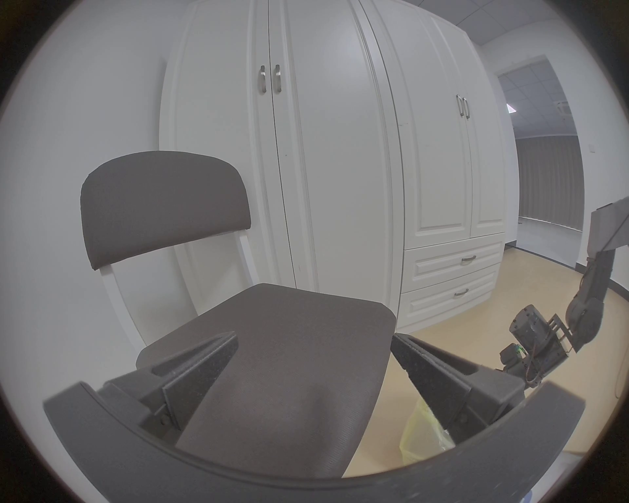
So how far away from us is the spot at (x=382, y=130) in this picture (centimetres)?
45.4 cm

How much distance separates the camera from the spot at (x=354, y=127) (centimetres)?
44.4 cm

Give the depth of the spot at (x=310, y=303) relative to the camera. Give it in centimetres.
34.5 cm

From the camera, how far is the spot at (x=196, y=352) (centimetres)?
6.1 cm

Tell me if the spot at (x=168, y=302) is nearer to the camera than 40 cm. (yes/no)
no

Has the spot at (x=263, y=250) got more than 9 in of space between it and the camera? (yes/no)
yes

